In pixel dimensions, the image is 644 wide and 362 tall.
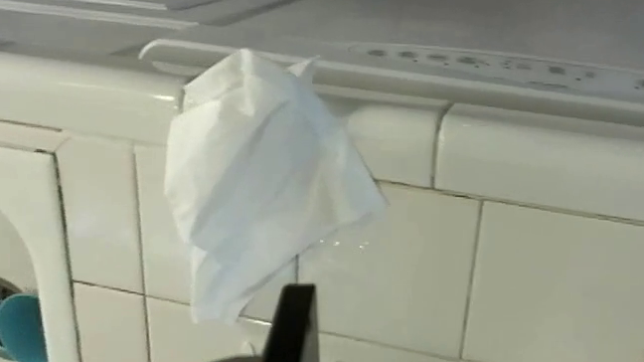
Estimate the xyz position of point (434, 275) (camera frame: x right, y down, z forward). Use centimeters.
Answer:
(6.9, 5.8, 44.1)

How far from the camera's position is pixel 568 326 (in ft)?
1.39

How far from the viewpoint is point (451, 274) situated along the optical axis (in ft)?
1.43

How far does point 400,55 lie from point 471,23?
8.05 inches

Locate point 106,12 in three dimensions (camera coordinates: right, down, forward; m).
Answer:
(-0.186, -0.146, 0.662)

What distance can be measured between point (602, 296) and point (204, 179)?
0.778 ft

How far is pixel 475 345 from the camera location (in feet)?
1.47

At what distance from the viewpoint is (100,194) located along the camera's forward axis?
0.50m

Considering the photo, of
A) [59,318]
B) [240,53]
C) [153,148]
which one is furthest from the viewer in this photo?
[59,318]

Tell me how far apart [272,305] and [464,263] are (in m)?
0.14

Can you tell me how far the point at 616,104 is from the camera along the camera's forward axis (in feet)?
1.36

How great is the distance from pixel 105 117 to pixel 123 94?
0.02 m

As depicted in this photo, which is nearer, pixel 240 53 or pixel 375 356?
pixel 240 53

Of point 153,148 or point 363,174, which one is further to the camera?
point 153,148

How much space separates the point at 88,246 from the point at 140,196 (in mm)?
64

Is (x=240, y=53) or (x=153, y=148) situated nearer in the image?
(x=240, y=53)

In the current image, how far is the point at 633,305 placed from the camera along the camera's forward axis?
40.6 centimetres

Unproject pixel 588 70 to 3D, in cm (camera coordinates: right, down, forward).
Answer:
(18.7, -7.8, 50.2)

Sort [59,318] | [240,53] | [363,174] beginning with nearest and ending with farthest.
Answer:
[240,53], [363,174], [59,318]

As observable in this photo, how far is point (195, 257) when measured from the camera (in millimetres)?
439

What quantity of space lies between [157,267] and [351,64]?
0.627 ft

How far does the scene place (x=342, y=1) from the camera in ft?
2.74

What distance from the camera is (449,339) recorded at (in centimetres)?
45.3
